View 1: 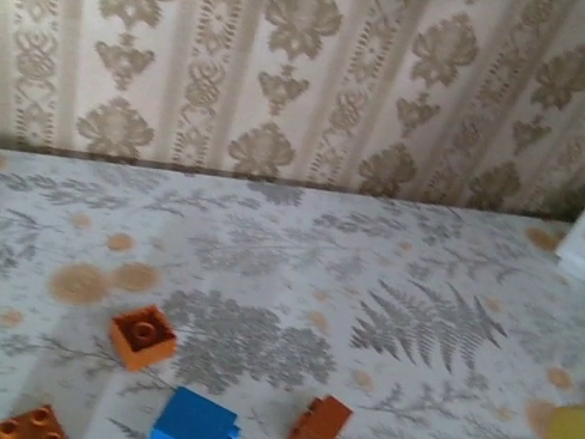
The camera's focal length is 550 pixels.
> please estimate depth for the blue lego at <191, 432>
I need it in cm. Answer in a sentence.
It's about 28.8 cm away.
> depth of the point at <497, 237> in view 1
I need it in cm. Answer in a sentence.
I'd estimate 60.6 cm.
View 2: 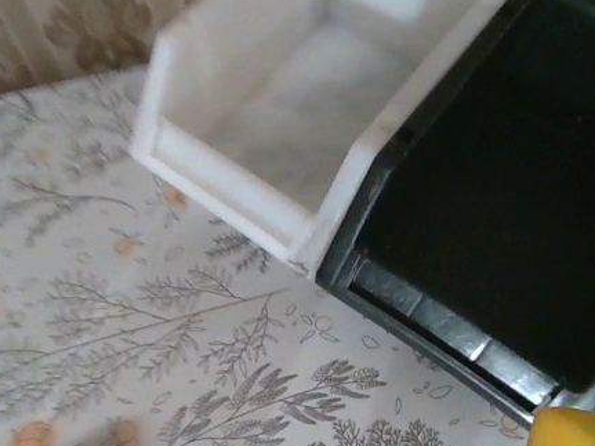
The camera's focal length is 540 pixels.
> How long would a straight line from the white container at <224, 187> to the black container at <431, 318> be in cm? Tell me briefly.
Close to 11.3 cm.
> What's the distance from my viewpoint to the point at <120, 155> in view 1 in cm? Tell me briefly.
Approximately 51.5 cm.
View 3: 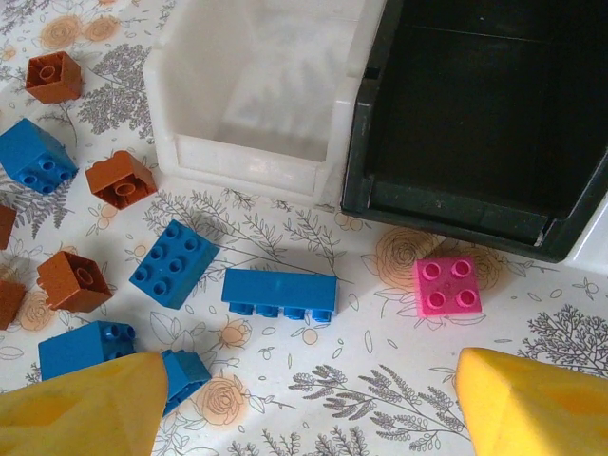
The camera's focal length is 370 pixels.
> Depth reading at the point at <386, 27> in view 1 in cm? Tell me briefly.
Somewhere near 49.2 cm.
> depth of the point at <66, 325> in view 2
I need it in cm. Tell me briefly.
Around 26.8 cm.
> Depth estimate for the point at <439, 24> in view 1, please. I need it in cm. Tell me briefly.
Approximately 50.1 cm.
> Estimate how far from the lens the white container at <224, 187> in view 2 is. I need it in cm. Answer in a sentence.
It's about 26.3 cm away.
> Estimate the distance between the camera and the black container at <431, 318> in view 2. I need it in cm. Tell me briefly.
23.0 cm.
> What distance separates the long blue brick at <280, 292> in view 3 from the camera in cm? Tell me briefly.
20.4 cm from the camera.
